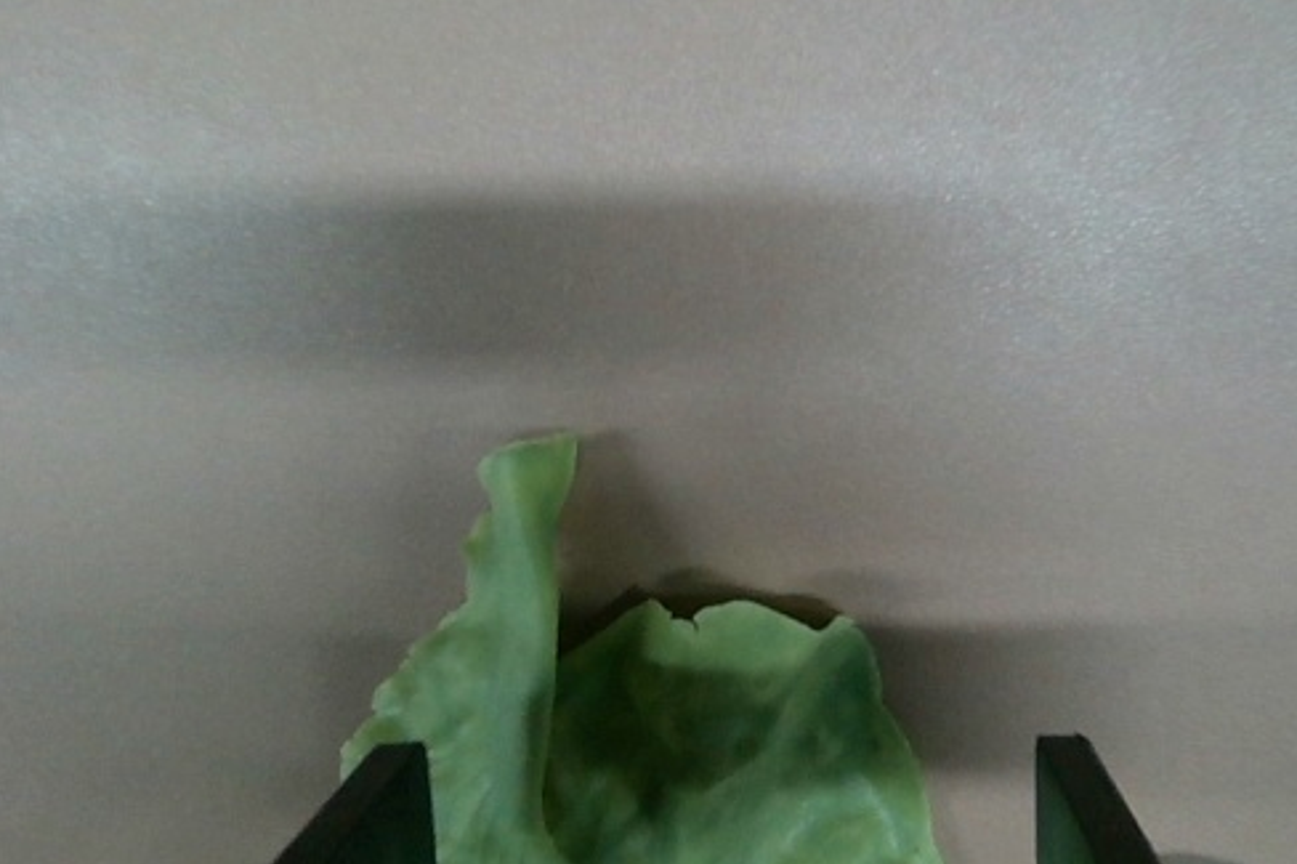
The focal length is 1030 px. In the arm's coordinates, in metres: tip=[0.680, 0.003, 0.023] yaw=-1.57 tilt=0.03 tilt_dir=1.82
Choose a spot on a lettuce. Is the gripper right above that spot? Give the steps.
Lettuce: pixel (665, 828)
Going straight down, the gripper lands at: (743, 711)
Offset right in the image ~ -0.014 m
Offset up in the image ~ -0.021 m
Image right, in the arm's axes = (cos(yaw), sin(yaw)) = (cos(-1.57), sin(-1.57)) = (0.001, -1.000)
Image up, in the arm's axes = (-sin(yaw), cos(yaw)) = (1.000, 0.001)
Move = offset right * image right + offset up * image up = -0.014 * (0.001, -1.000) + (-0.021) * (1.000, 0.001) = (-0.021, 0.014) m
New position = tip + move = (0.680, 0.003) + (-0.021, 0.014) = (0.659, 0.017) m
Length of the move = sqrt((-0.021)**2 + 0.014**2) = 0.025 m
Lined up (within 0.02 m)? 0.025 >= 0.02, so no
